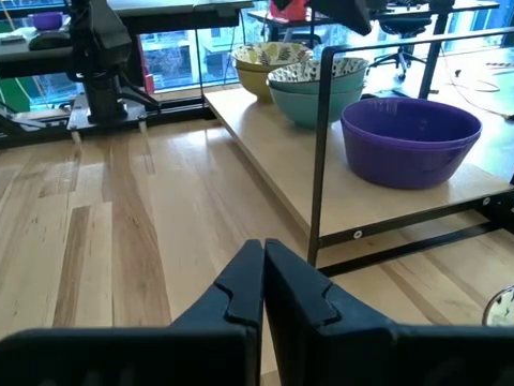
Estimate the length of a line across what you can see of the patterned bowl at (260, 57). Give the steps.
Physical span ≈ 11.3 cm
Opposite edges: (235, 59), (312, 54)
Apparent span = √((312 − 235)² + (59 − 54)²) = 77 px
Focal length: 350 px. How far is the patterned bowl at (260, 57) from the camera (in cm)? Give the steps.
Distance from the camera = focal length × physical span ÷ apparent span = 350 × 11.3 ÷ 77 = 51.4 cm
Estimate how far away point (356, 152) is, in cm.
32.7
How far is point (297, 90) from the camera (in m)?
0.382
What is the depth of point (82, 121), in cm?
55.8
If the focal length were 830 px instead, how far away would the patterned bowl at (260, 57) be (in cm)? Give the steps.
Distance from the camera = focal length × physical span ÷ apparent span = 830 × 11.3 ÷ 77 = 121.8 cm
